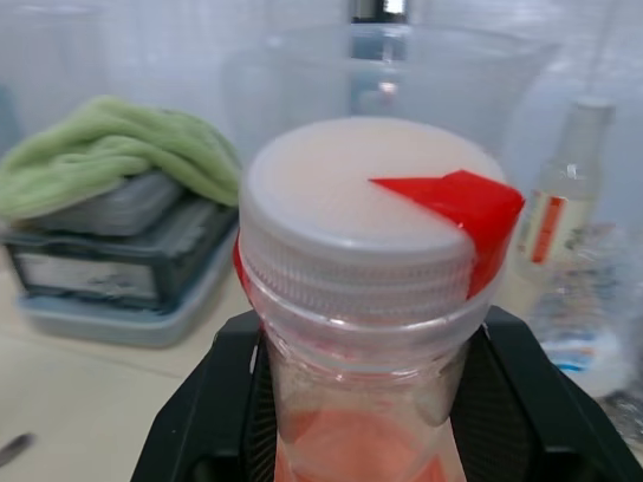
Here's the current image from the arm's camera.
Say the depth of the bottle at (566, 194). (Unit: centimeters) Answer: 45.9 cm.
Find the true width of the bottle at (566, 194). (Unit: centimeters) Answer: 6.0 cm.
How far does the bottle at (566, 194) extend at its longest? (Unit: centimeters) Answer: 18.0 cm.
